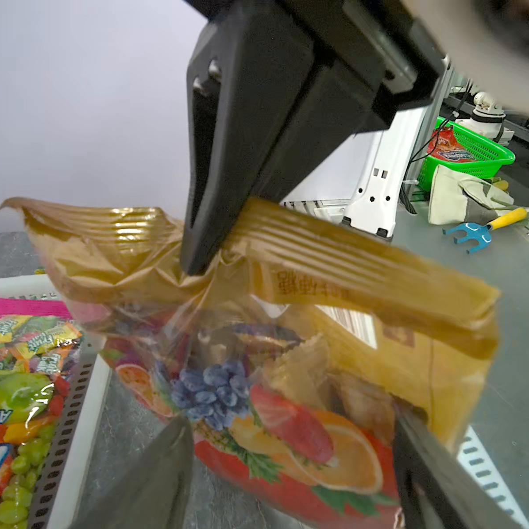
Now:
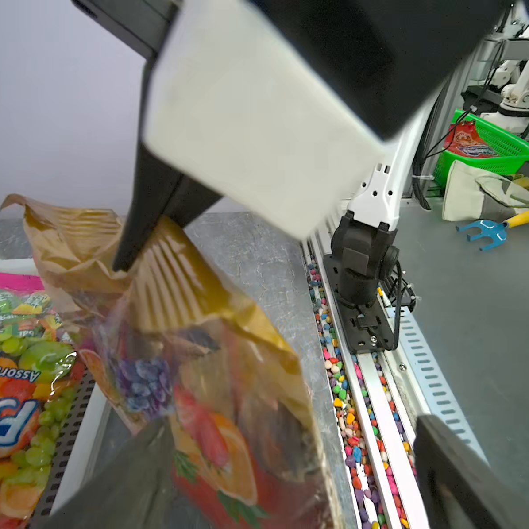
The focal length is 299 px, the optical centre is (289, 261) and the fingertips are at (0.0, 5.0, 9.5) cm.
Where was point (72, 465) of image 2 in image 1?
[58, 506]
